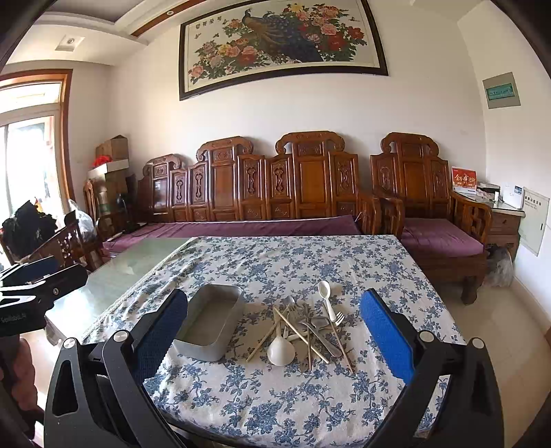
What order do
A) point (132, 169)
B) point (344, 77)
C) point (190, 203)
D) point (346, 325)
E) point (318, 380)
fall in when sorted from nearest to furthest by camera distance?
point (318, 380) → point (346, 325) → point (344, 77) → point (190, 203) → point (132, 169)

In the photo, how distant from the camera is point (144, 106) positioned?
5.369ft

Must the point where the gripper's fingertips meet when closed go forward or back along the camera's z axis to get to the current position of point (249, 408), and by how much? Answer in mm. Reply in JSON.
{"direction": "forward", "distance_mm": 134}

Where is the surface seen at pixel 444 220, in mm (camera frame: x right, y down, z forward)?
(1265, -91, 1197)

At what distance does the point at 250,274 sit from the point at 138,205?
1.897 m

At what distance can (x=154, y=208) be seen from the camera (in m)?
1.880

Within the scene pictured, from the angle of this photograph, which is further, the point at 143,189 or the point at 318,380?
the point at 143,189

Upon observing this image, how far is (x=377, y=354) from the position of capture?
1.100 ft

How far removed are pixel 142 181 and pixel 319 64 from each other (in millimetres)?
2004

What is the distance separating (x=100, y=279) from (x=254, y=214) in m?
1.186

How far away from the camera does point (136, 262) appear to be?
81.6cm

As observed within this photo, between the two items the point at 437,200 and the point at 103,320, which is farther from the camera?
the point at 437,200

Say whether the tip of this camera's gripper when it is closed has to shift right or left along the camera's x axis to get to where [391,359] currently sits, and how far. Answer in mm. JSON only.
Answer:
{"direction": "right", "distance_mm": 51}

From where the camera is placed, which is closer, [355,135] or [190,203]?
[355,135]

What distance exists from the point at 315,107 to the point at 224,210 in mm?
1095

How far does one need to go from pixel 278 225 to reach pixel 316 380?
117.7cm

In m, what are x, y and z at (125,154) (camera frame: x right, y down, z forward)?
(-1.650, -0.866, 1.816)

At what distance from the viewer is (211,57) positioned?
135.4 cm

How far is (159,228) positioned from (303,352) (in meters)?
1.680

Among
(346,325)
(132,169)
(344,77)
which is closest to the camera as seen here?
(346,325)

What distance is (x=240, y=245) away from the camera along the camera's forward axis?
35.64 inches

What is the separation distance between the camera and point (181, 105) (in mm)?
1585

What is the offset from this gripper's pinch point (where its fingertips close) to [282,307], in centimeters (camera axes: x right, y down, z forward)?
(2.0, 15.3, 38.8)

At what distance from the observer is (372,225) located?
1.008 meters

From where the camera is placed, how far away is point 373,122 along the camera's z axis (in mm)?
1334

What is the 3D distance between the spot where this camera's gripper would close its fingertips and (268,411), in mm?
286

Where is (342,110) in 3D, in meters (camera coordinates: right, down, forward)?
(0.520, -0.923, 1.360)
